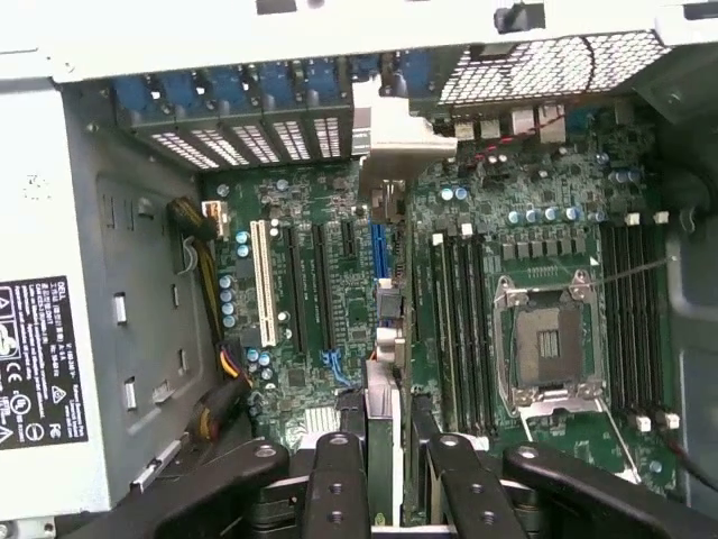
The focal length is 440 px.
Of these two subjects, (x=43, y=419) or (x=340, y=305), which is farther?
(x=340, y=305)

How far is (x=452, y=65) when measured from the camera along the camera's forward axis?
0.209m

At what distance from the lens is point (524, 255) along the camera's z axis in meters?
0.304

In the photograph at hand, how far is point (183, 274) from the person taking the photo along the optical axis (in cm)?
26.7

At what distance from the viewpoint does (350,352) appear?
31.0 centimetres

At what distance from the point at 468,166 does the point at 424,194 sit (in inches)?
1.38

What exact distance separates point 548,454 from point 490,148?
0.248 metres

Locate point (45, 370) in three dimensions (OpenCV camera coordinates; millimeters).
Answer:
(-118, 36, 166)

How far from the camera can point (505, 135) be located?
0.298 m

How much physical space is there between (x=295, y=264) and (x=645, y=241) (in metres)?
0.246

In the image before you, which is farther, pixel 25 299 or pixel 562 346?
pixel 562 346

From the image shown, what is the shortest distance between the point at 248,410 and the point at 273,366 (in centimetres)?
3.3

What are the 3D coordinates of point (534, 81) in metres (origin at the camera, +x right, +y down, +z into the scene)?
(0.097, -0.106, 0.241)

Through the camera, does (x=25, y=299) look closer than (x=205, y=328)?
Yes

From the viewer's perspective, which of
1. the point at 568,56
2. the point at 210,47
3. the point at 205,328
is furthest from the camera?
the point at 205,328

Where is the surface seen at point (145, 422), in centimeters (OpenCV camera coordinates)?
(-9.9, 6.9, 20.4)

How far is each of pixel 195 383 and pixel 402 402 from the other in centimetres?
17.3

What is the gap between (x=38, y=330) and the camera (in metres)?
0.165

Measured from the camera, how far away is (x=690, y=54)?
215 mm

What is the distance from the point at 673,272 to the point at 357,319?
0.228 meters

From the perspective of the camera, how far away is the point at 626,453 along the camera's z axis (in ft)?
1.032

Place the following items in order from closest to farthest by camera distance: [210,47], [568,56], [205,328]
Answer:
[210,47] → [568,56] → [205,328]

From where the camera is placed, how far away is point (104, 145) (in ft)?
0.619
